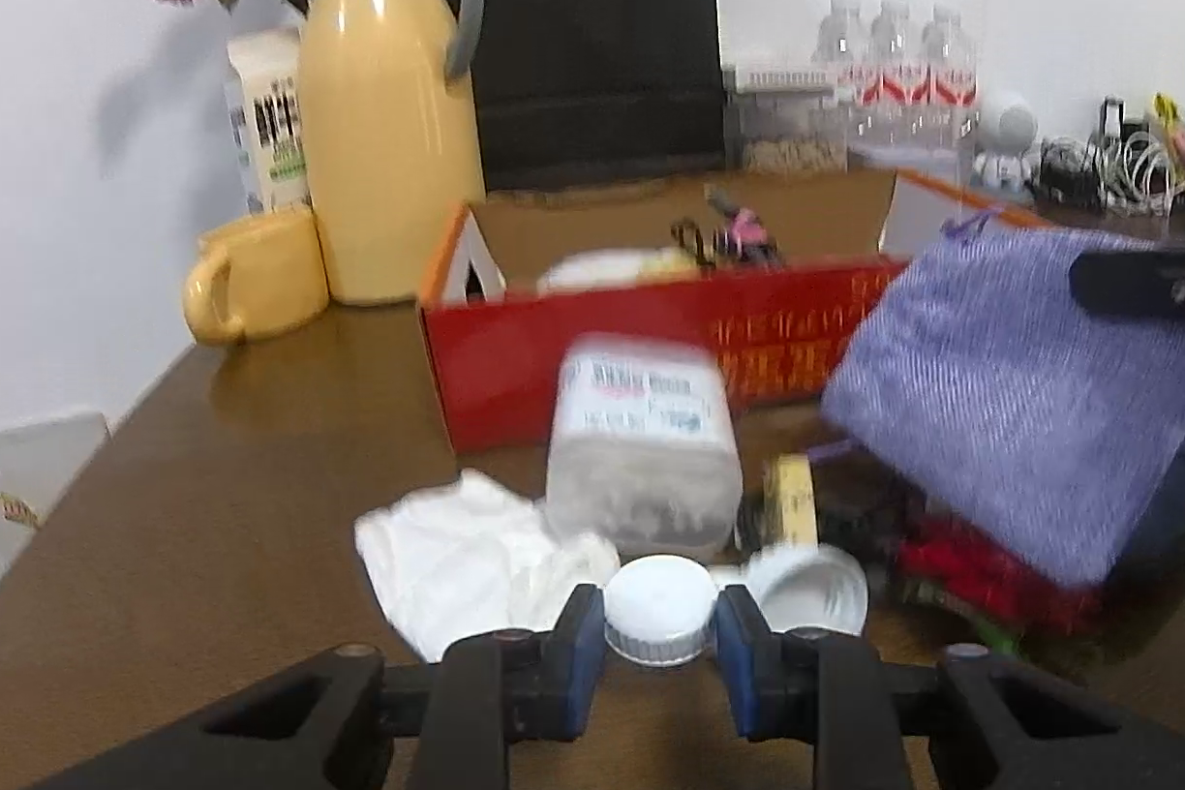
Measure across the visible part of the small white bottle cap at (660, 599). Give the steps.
Physical size ≈ 2.3 cm
Endpoints: (660, 555), (660, 667)
Size in the image = 667 − 555 = 112 px
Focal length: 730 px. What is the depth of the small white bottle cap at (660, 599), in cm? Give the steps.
Depth = focal length × physical size ÷ size in the image = 730 × 2.3 ÷ 112 = 15.0 cm
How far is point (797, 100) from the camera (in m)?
0.602
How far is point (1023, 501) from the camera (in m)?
0.181
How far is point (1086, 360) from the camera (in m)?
0.172
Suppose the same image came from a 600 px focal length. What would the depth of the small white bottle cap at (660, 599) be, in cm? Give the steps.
Depth = focal length × physical size ÷ size in the image = 600 × 2.3 ÷ 112 = 12.3 cm
